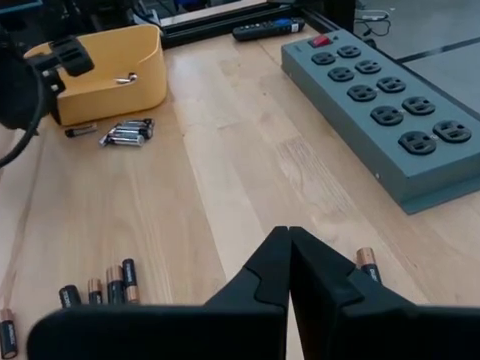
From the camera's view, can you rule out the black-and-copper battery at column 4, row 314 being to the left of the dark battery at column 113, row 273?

no

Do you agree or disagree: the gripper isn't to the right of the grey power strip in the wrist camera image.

agree

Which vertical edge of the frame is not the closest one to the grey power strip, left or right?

left

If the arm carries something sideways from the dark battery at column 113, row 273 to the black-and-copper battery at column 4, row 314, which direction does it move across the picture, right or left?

left

